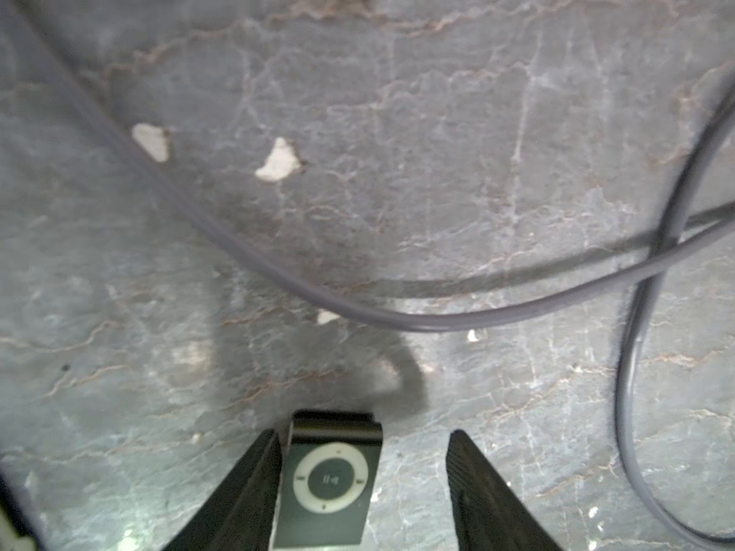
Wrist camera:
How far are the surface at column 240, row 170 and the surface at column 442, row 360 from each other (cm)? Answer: about 8.2 cm
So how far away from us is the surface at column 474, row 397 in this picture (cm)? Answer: about 11.2 cm
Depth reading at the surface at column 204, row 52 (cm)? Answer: about 6.8 cm
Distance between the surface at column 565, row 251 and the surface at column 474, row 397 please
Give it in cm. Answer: about 5.6 cm
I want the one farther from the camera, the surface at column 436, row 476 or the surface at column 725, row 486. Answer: the surface at column 725, row 486
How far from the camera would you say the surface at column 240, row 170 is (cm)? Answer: about 7.5 cm
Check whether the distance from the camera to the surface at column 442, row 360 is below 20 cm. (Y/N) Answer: Y
